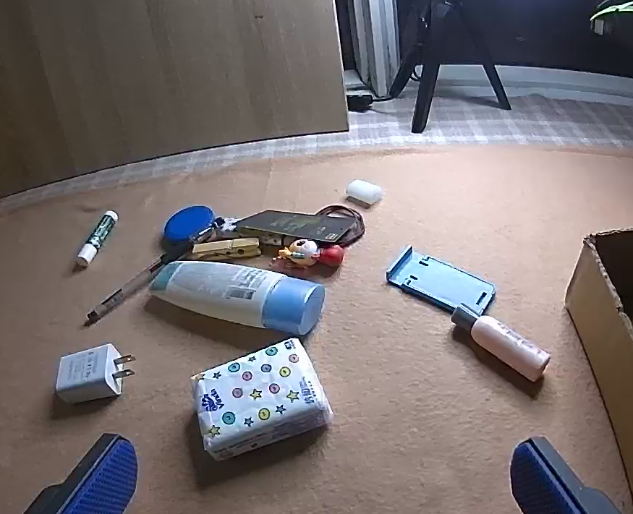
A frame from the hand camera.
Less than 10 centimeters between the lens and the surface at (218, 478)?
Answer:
no
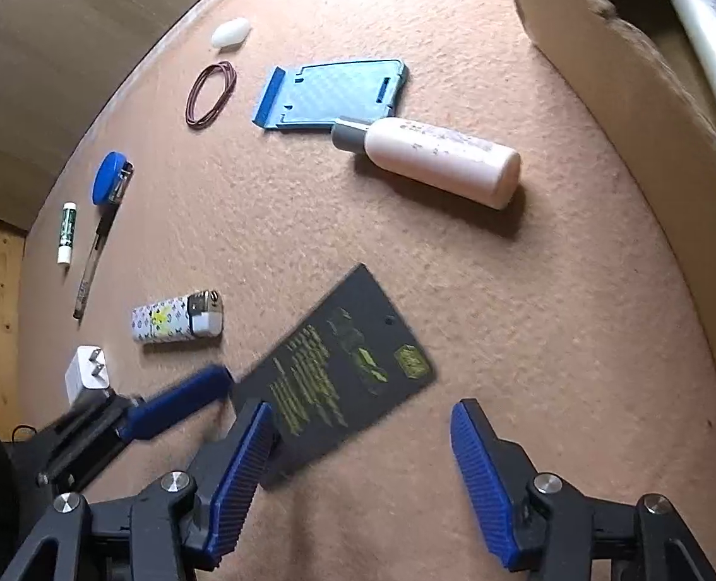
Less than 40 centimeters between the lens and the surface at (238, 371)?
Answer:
yes
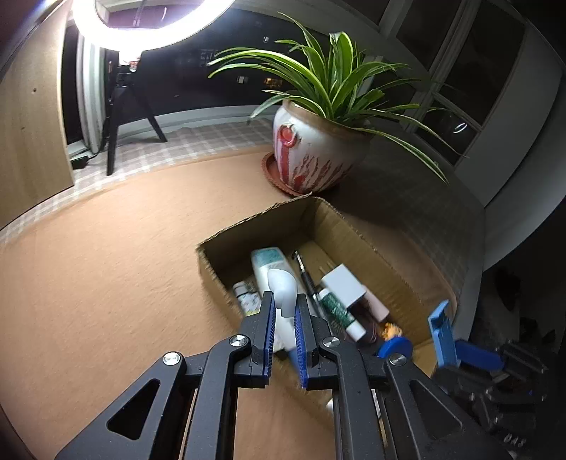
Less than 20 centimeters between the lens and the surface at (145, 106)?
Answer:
no
